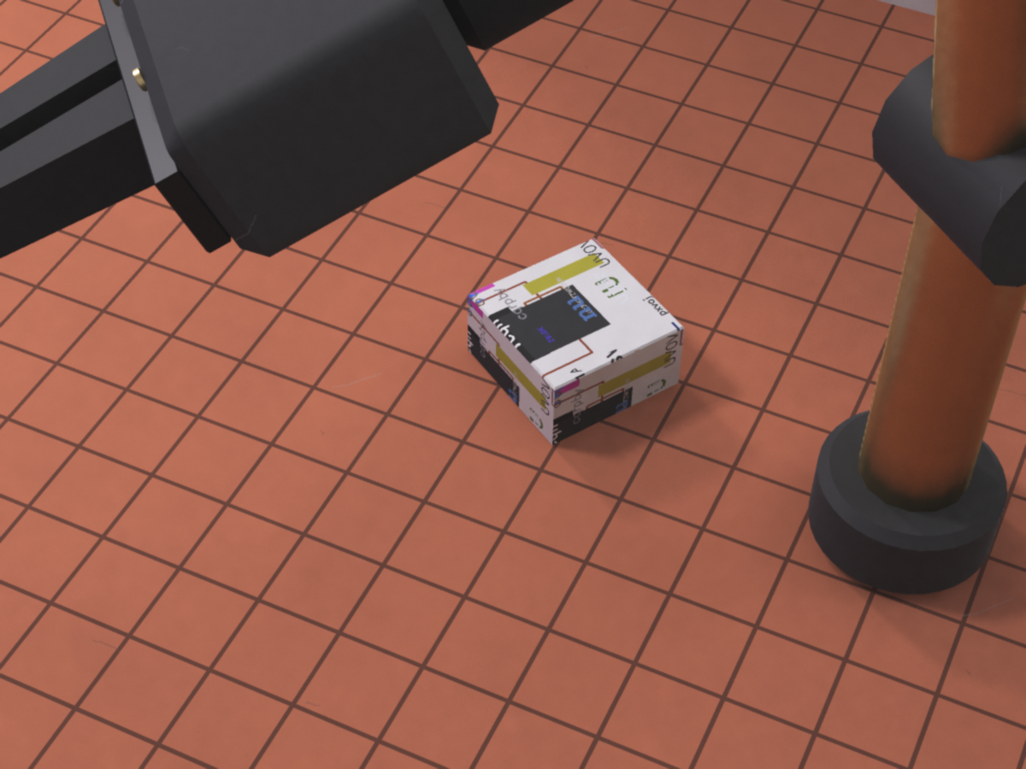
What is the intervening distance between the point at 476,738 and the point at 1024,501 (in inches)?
9.67

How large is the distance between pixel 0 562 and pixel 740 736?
0.952 feet

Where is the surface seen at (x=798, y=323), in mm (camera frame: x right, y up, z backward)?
(125, 27, -796)

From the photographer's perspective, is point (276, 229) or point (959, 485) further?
point (959, 485)

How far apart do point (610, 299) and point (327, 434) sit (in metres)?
0.13

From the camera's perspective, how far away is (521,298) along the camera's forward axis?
75.5 centimetres

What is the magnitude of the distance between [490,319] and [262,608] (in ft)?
0.50

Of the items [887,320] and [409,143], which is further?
[887,320]

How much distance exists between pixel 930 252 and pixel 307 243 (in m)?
0.33

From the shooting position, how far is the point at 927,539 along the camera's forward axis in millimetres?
673

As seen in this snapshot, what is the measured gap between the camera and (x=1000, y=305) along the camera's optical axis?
602 millimetres

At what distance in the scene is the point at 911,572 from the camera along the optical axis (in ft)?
2.24

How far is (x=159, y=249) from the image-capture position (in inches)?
32.44

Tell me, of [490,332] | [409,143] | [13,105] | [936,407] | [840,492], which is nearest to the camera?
[409,143]

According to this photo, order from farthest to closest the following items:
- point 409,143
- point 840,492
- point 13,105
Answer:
point 840,492 > point 13,105 > point 409,143

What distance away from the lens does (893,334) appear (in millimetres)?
637

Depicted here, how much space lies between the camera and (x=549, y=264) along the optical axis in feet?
2.52

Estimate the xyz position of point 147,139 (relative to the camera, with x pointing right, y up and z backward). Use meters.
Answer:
(-0.074, 0.050, -0.368)

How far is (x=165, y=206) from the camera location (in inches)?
33.22

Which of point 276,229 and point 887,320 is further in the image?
point 887,320

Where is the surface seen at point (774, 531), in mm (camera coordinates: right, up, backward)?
(103, -58, -718)

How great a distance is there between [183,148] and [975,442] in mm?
389

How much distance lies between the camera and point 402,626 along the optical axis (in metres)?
0.68
